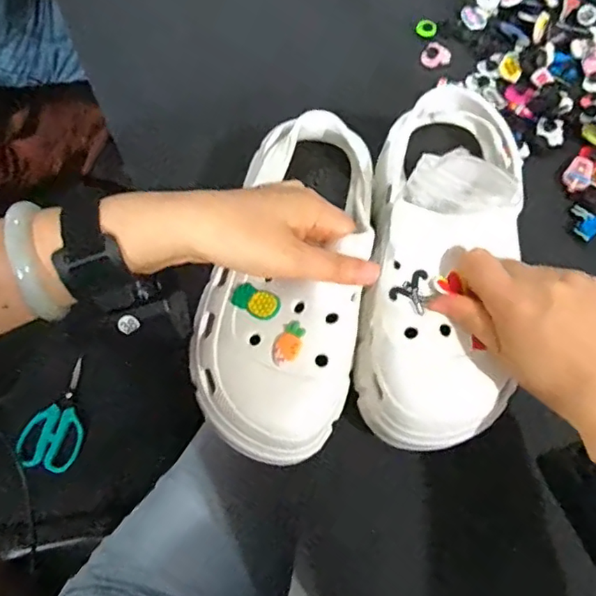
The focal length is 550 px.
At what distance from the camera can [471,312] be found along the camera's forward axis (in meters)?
0.334

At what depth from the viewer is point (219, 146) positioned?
550 millimetres

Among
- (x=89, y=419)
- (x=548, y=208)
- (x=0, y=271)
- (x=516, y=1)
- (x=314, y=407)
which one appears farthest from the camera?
(x=89, y=419)

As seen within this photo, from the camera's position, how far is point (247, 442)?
1.113 ft

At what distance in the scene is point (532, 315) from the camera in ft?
1.017

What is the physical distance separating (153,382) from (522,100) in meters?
0.583

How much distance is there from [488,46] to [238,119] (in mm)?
251

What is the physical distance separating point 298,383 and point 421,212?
131mm

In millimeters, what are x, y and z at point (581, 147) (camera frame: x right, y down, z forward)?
(246, -131, 482)

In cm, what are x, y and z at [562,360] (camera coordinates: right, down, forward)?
(14.6, 3.4, 30.6)

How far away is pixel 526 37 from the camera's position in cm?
51.9

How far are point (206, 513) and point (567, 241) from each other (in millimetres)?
420

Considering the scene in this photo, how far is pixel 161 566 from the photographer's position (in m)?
0.532

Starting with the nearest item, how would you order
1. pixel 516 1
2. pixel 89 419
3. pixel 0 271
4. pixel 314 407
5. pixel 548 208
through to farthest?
pixel 0 271
pixel 314 407
pixel 548 208
pixel 516 1
pixel 89 419

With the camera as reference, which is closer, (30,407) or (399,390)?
(399,390)

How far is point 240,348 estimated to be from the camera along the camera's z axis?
0.354m

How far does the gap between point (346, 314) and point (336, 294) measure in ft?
0.047

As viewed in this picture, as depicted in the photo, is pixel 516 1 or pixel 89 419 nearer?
pixel 516 1

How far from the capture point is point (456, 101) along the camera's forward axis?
1.283ft

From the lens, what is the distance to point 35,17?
860 mm

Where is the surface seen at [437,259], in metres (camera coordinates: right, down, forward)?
(0.088, -0.024, 0.349)

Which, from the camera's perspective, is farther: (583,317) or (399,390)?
(399,390)

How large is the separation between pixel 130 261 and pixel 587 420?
26.7 cm
